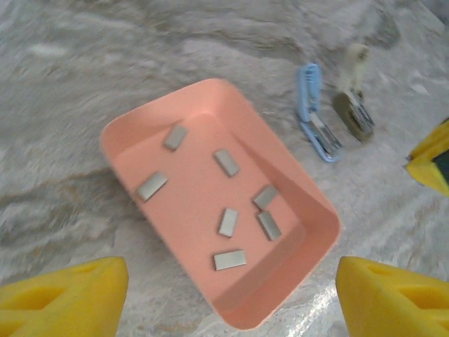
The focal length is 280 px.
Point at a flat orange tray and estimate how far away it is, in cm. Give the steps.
Position in the image: (295, 281)
Edge pixels: (153, 101), (295, 287)
Size in pixels = √((295 - 153)² + (287 - 101)²) = 234 px
Actual size ≈ 18.3 cm
Depth = focal length × actual size / size in pixels = 280 × 18.3 / 234 = 21.9 cm
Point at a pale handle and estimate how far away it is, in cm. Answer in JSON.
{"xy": [354, 112], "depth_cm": 33.4}
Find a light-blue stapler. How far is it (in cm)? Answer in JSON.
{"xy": [313, 112], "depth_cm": 31.5}
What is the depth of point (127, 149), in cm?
24.7
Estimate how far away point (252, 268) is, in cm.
23.8
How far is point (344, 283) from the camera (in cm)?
8.7
